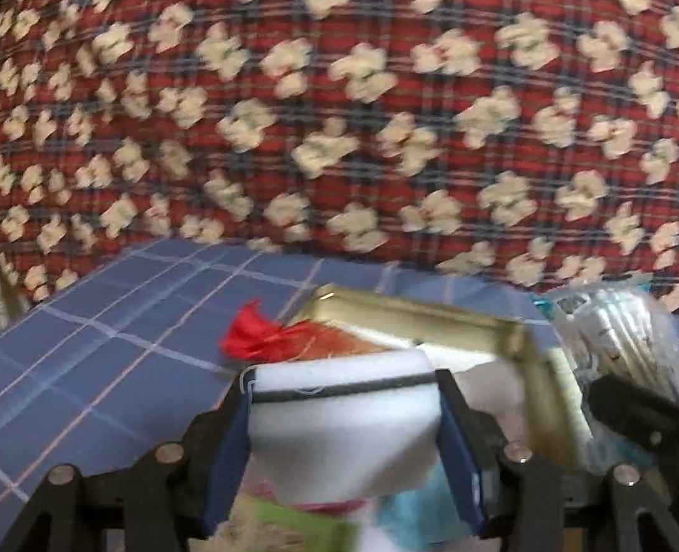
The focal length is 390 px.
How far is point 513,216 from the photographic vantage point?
46.3 cm

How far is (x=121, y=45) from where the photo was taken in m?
0.435

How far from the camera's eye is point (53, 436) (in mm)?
199

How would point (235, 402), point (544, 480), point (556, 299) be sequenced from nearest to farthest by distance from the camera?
point (544, 480) < point (235, 402) < point (556, 299)

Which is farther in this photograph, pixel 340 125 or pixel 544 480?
pixel 340 125

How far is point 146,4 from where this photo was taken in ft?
1.341

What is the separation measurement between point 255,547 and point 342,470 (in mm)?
77

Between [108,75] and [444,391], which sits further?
[108,75]

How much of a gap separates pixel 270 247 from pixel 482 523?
0.528m

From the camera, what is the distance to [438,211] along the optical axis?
0.476m

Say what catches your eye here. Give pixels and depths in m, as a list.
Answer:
- blue checked bench (59, 354): 0.280 m
- white sponge (342, 429): 0.098 m
- red pouch (286, 340): 0.215 m
- gold tray (487, 319): 0.326 m
- green packet (286, 546): 0.139 m

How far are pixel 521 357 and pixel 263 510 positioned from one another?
0.807ft

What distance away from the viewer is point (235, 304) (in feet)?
1.330

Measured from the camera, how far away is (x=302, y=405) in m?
0.102

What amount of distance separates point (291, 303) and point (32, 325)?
296 mm

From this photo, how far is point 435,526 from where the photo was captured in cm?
16.5

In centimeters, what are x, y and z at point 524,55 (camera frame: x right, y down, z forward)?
(22.1, -26.6, 36.6)

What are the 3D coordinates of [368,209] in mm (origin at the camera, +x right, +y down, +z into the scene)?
(38, -86, 492)
